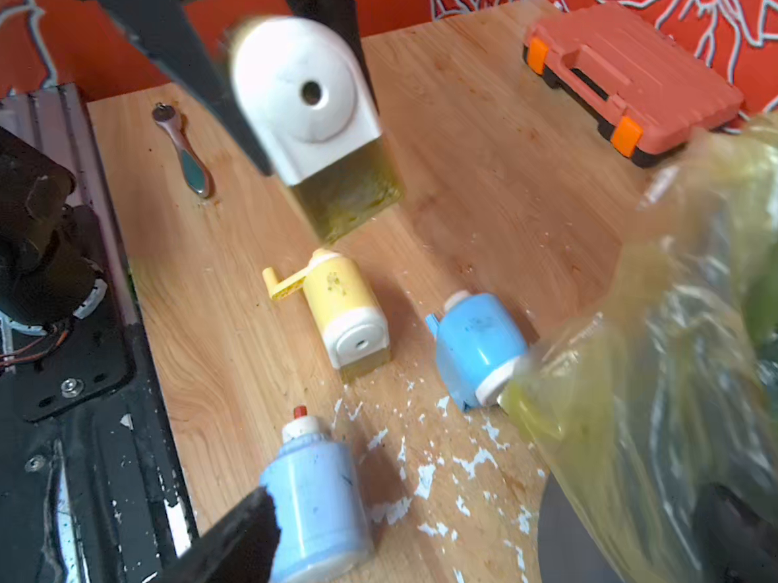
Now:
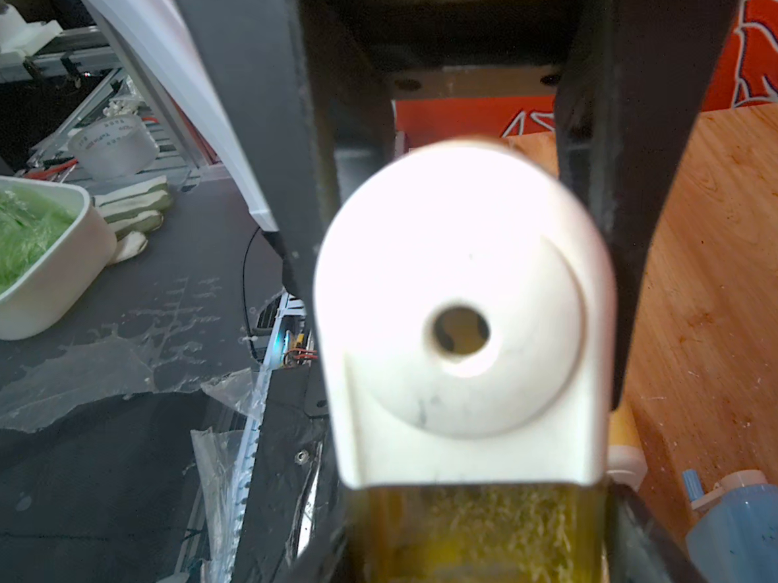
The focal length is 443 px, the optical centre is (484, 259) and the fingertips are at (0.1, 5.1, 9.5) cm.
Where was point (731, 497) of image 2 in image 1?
[448, 313]
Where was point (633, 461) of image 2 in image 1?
[373, 318]
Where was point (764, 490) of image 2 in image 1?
[466, 299]
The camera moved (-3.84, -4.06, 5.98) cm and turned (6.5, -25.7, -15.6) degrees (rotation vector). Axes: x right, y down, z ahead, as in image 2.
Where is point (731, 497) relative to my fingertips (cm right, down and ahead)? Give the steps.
Match in image 1: (448, 313)
Lens distortion: small, but non-square pixels can throw off triangulation
Estimated depth: about 25.6 cm
Right of the camera: about 14.3 cm
Down from the camera: about 12.9 cm
Offset = (right, down, depth) - fingertips = (14.3, 12.9, 25.6) - (0.1, 5.1, 9.5) = (14.2, 7.8, 16.1) cm
Would the fingertips close on that exact spot? no
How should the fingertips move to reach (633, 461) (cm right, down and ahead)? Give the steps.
Match in image 1: (373, 318)
Lens distortion: small, but non-square pixels can throw off triangulation
Estimated depth: about 26.5 cm
Right of the camera: about 9.0 cm
Down from the camera: about 11.3 cm
Offset = (right, down, depth) - fingertips = (9.0, 11.3, 26.5) - (0.1, 5.1, 9.5) = (8.9, 6.2, 17.0) cm
Would the fingertips close on that exact spot? no
